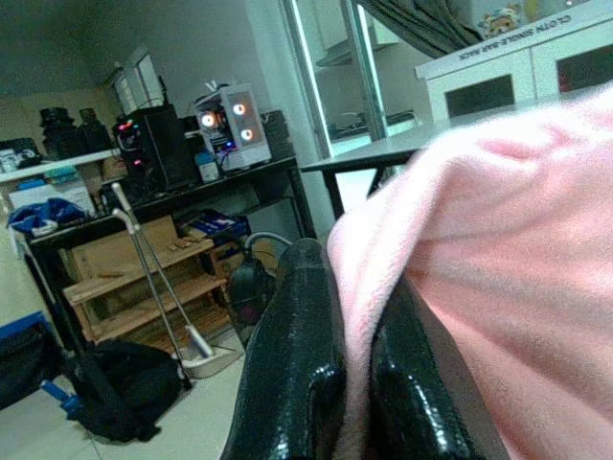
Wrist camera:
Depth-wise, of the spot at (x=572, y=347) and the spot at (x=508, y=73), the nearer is the spot at (x=572, y=347).
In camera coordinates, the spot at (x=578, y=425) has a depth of 7 cm.
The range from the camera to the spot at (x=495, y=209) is 8 cm.
